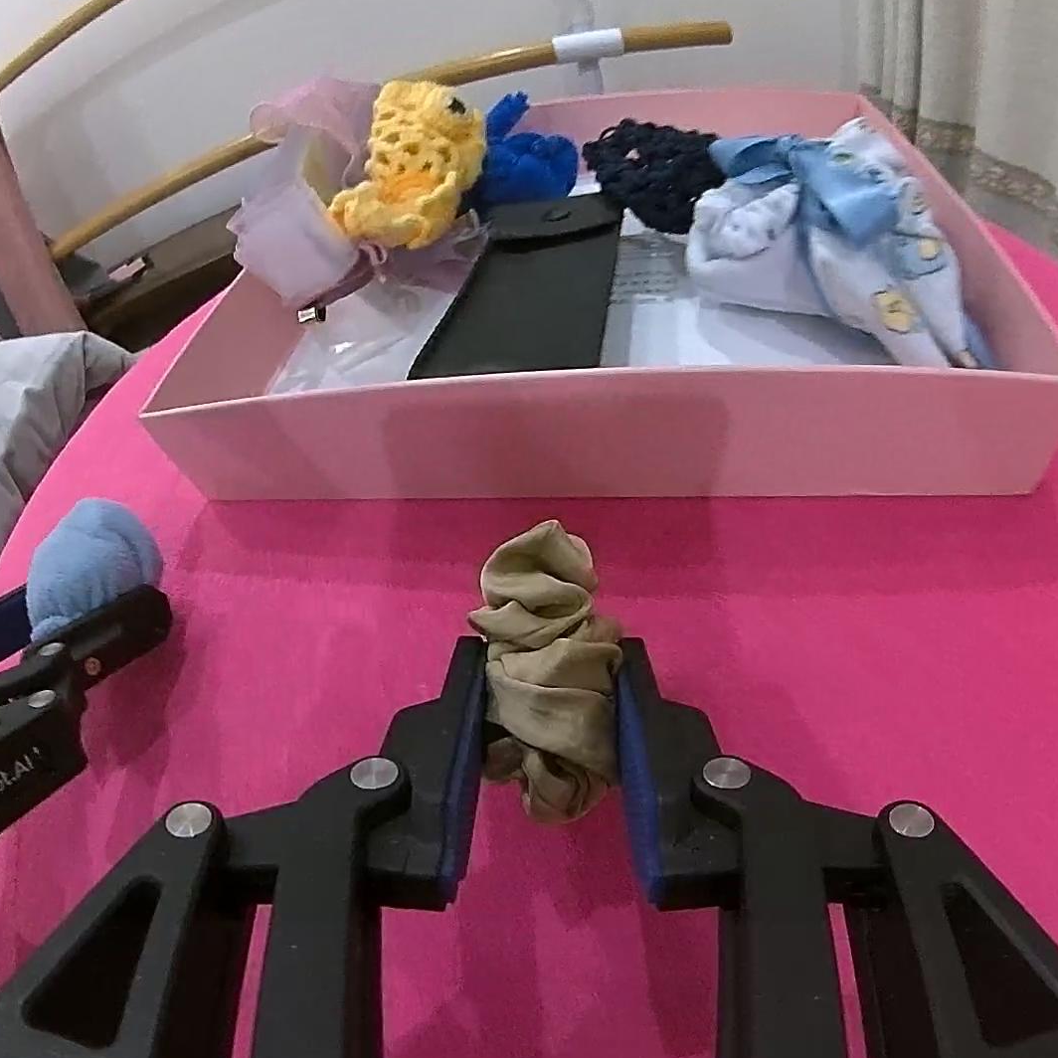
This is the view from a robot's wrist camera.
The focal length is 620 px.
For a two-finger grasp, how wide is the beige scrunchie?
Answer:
Approximately 2.4 cm.
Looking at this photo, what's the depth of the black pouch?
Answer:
Depth: 18.5 cm.
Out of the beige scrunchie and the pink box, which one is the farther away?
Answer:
The pink box, by depth.
